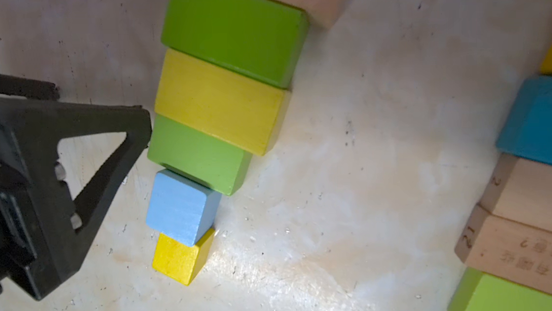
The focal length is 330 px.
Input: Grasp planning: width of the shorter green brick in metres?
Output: 0.023 metres
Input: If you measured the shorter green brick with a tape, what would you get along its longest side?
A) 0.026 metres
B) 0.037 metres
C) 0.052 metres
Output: C)
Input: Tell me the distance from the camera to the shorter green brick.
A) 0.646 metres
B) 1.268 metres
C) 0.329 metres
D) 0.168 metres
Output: D)
